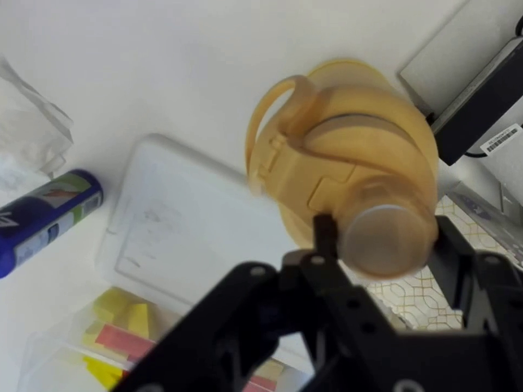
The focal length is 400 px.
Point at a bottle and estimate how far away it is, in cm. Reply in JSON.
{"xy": [1, 240], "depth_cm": 32.7}
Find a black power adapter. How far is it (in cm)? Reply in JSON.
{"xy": [522, 63], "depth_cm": 29.2}
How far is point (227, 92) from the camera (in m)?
0.397
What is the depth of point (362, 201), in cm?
14.8
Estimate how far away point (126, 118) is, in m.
0.419
